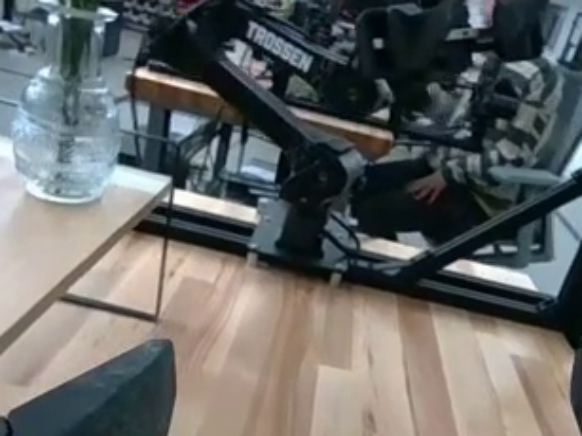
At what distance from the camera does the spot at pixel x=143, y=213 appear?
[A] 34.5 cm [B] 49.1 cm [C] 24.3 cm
B
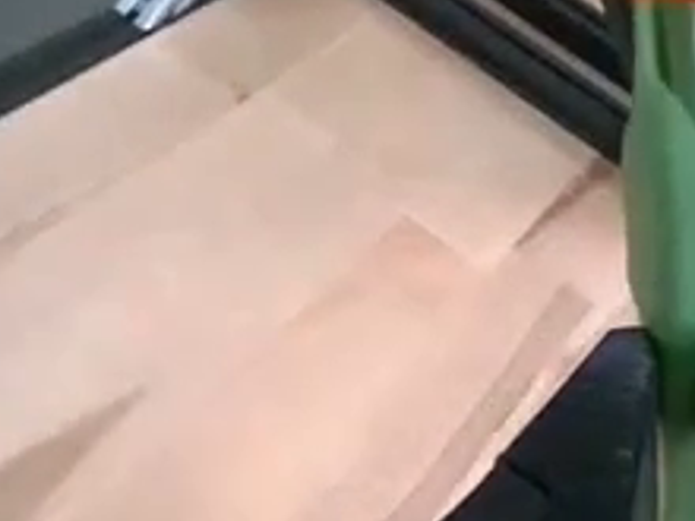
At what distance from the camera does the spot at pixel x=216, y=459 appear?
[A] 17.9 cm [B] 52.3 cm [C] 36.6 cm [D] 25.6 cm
C
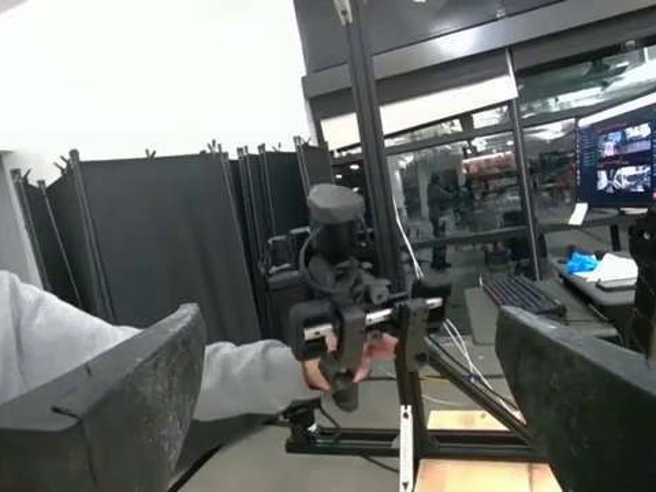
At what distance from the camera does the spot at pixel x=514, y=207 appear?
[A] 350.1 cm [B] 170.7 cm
A
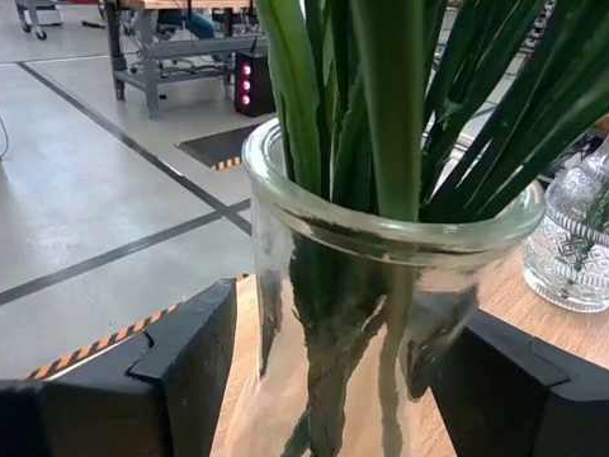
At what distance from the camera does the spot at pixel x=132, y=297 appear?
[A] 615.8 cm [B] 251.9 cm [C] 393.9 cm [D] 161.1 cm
D
